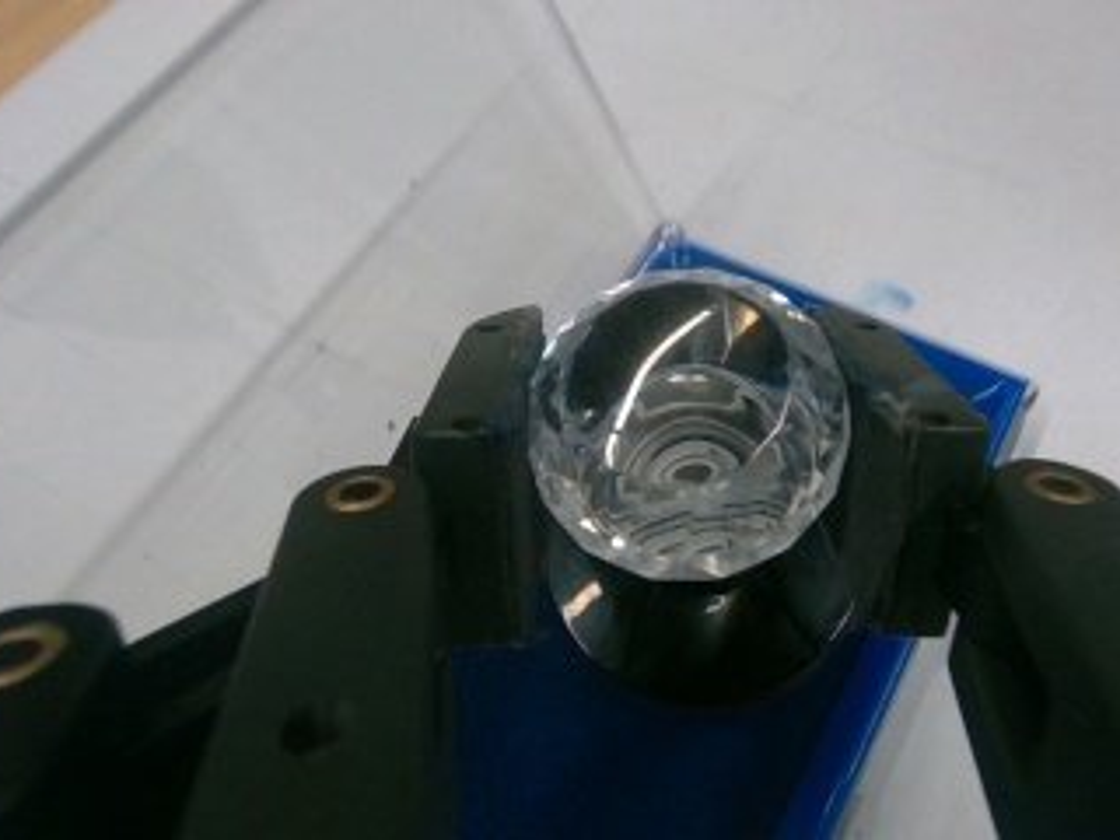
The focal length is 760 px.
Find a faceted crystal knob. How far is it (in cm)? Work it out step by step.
Pixel: (687, 386)
Edge pixels: (687, 271), (687, 579)
Size in pixels = 579 - 271 = 308 px
True size ~ 4.1 cm
Depth = focal length * true size / size in pixels = 760 * 4.1 / 308 = 10.1 cm
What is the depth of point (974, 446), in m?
0.08
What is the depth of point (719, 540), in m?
0.09
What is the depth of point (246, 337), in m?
0.19
